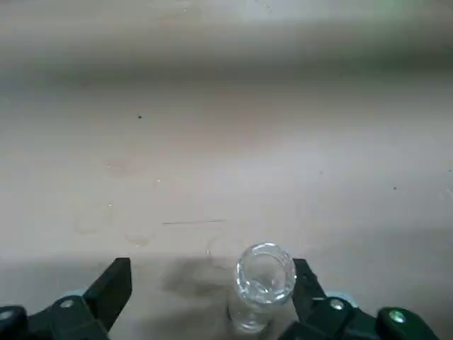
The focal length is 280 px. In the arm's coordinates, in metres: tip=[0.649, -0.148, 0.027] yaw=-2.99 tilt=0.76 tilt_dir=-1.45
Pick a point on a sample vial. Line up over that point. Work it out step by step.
Sample vial: at (263, 283)
Where the gripper would land: (214, 275)
Gap right in the picture ~ 0.026 m
Gap up in the picture ~ -0.017 m
Picture right, in the arm's axes = (cos(yaw), sin(yaw)) = (cos(-2.99), sin(-2.99)) = (-0.989, -0.151)
Picture up, in the arm's axes = (-sin(yaw), cos(yaw)) = (0.151, -0.989)
Move = gap right * picture right + gap up * picture up = 0.026 * (-0.989, -0.151) + (-0.017) * (0.151, -0.989) = (-0.028, 0.013) m
Target = tip + move = (0.649, -0.148) + (-0.028, 0.013) = (0.621, -0.135) m
Length of the move = sqrt((-0.028)**2 + 0.013**2) = 0.031 m
Lined up to begin with (within 0.02 m)? 0.031 >= 0.02, so no
